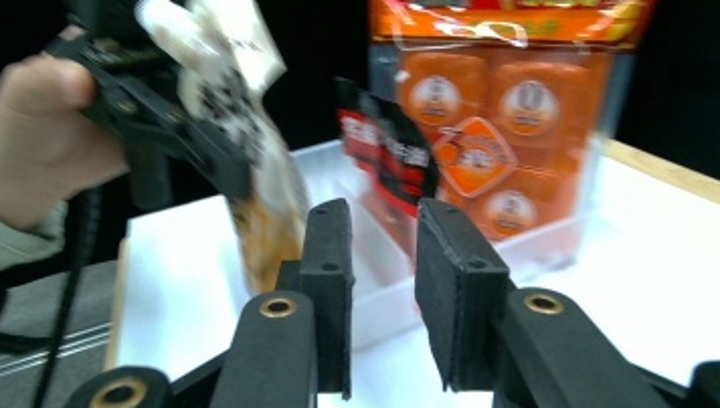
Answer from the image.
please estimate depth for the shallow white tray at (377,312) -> Approximately 27.4 cm.
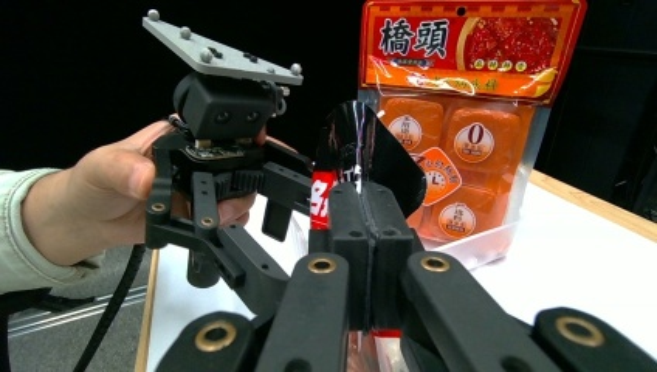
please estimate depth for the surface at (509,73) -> Approximately 29.9 cm.
